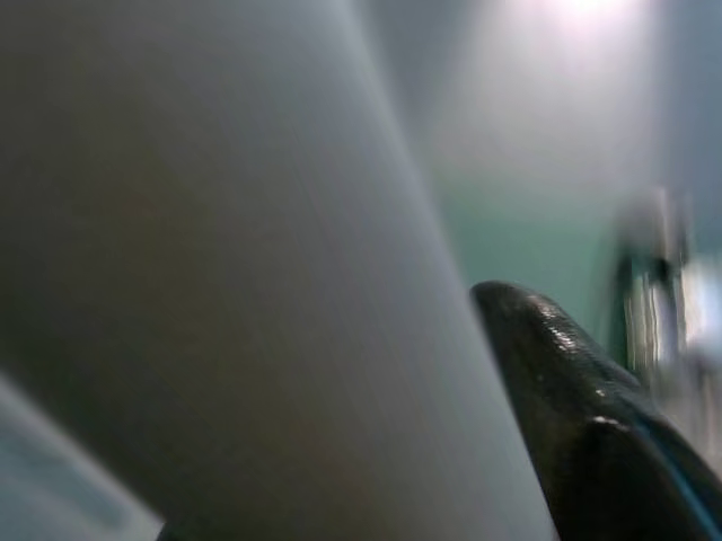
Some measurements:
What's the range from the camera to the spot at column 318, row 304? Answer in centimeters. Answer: 9.9
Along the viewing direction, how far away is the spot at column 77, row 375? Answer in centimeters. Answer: 9.6
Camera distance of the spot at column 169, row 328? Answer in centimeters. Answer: 9.2
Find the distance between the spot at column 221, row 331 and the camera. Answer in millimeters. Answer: 94
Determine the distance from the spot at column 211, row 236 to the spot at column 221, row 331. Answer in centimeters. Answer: 2.0
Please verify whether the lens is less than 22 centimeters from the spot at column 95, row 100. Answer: Yes.
